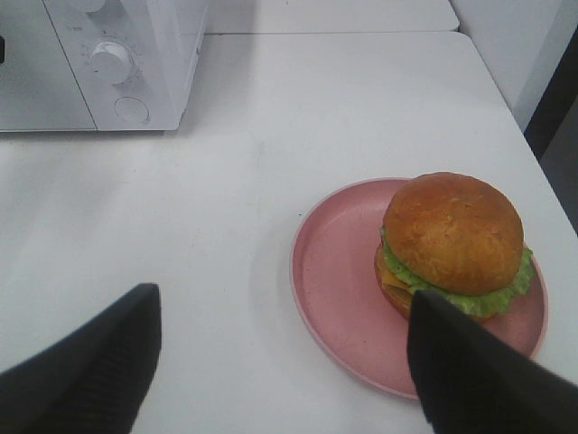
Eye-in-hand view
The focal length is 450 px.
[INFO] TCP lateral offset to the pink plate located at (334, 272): 4.5 cm right
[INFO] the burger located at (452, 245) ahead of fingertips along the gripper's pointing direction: 18.3 cm
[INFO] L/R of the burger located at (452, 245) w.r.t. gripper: Right
